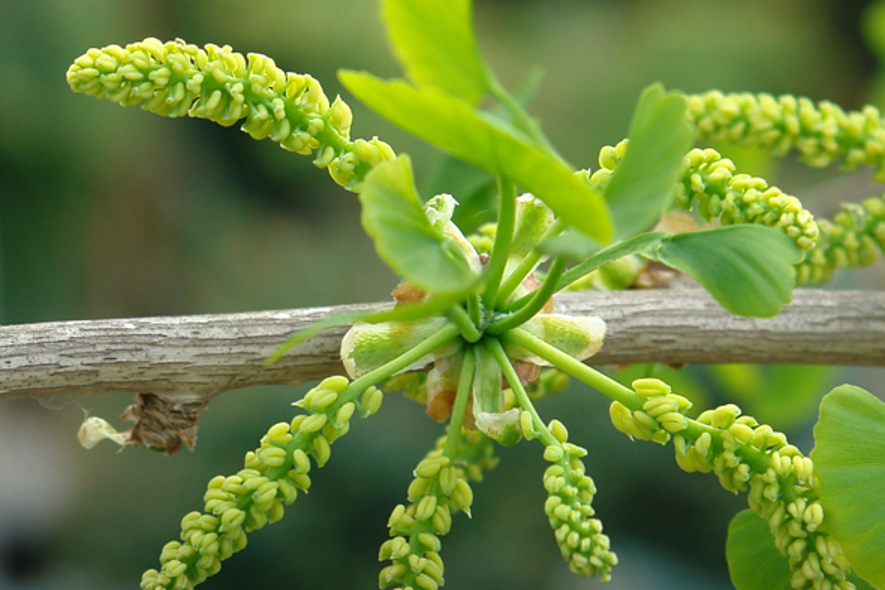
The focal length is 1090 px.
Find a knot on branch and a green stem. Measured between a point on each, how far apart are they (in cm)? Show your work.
Knot on branch: pixel (163, 421), depth ≈ 9.7 cm
Green stem: pixel (574, 369), depth ≈ 8.4 cm
Offset across the image ≈ 3.4 cm
Depth offset = 9.7 − 8.4 = 1.3 cm
Straight-line distance = √(offset across the image² + depth offset²) = √(3.4² + 1.3²) = 3.6 cm
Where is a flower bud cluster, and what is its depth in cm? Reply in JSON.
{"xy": [232, 99], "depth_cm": 8.3}
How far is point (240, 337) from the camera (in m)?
0.094
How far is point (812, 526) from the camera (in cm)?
8.0
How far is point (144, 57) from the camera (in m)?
0.080
